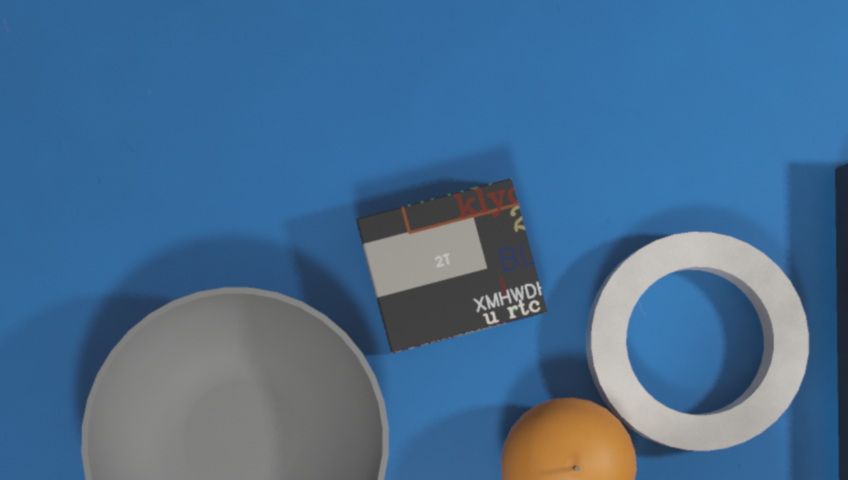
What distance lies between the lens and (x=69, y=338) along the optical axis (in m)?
0.925

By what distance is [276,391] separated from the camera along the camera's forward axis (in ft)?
3.022

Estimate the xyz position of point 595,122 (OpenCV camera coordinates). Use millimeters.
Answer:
(91, -62, 941)

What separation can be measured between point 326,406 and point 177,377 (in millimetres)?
78

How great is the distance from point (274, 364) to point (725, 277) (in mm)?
240

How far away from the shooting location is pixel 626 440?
0.882 meters

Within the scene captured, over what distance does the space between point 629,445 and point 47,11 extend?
377 millimetres

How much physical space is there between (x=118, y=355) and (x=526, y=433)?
206mm

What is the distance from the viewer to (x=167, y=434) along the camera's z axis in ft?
3.009

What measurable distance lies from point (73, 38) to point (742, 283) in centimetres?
37.2

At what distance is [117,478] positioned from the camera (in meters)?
0.896

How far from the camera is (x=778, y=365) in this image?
90.9cm

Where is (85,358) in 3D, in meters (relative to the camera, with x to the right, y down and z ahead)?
(-0.176, 0.061, 0.924)

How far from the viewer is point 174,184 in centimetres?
93.2

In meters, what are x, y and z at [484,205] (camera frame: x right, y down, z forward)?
(0.031, -0.018, 0.906)

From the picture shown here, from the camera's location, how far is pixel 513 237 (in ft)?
2.968

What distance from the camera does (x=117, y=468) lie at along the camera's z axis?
2.947 ft

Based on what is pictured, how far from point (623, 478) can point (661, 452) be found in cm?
6.0
